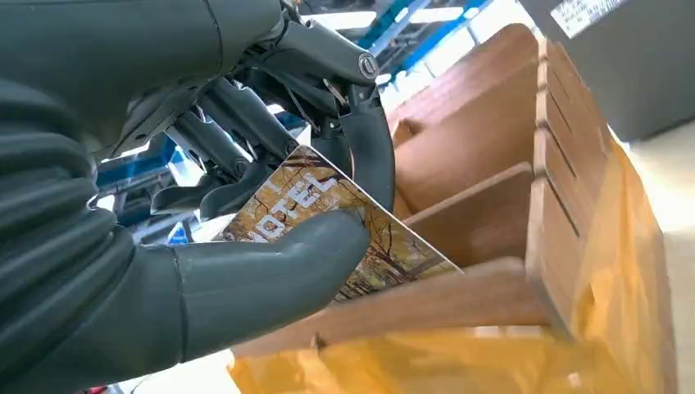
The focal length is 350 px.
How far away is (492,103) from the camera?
0.160 meters

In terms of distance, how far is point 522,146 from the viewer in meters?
0.161

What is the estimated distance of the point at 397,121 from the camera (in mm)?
237

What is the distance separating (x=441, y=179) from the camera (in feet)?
0.612

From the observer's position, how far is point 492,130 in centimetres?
16.4

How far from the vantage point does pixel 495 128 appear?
16.3 centimetres

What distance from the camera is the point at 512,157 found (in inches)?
6.48

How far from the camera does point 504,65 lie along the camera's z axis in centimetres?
18.7

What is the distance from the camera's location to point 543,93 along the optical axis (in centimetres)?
11.6
